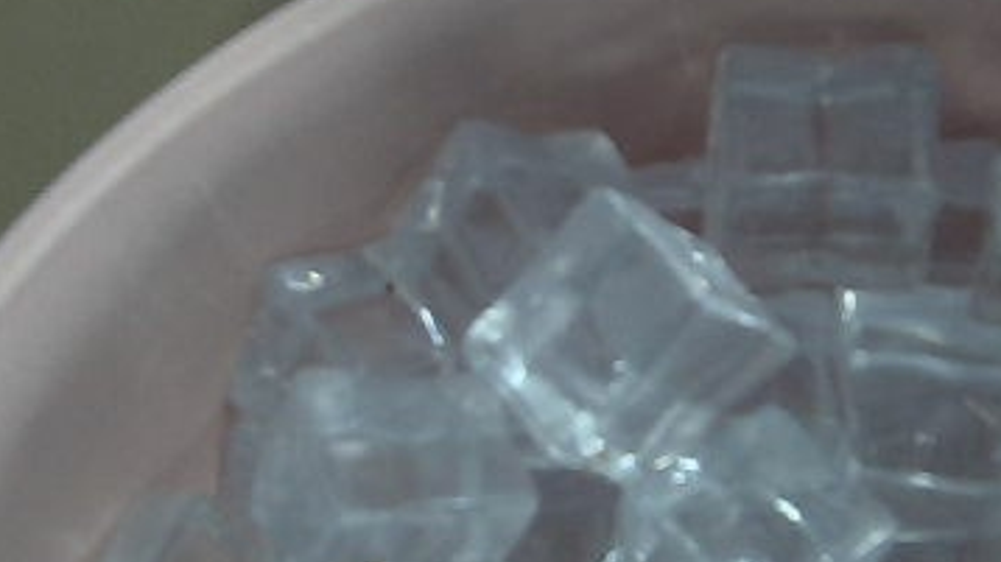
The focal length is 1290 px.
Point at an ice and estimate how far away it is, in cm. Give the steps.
Position in the image: (627, 336)
Edge pixels: (533, 432), (711, 254)
Span in the image = sqrt((711 - 533)**2 + (432 - 254)**2) = 252 px
Real span ~ 2.7 cm
Distance from the camera = focal length * real span / span in the image = 1290 * 2.7 / 252 = 13.8 cm
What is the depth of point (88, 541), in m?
0.141
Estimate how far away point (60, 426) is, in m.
0.129
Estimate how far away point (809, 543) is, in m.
0.139
